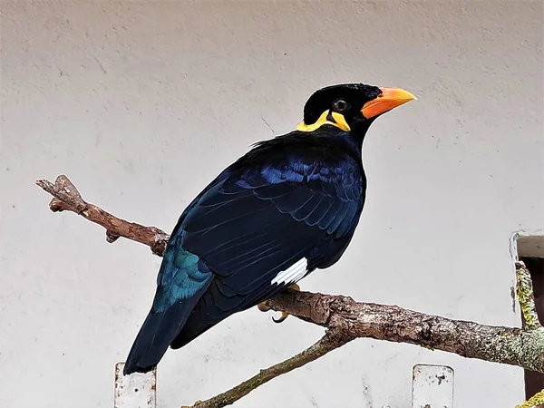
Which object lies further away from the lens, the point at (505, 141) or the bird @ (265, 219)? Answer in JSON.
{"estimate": "point at (505, 141)"}
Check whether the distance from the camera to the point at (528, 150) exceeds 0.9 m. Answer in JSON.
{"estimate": true}
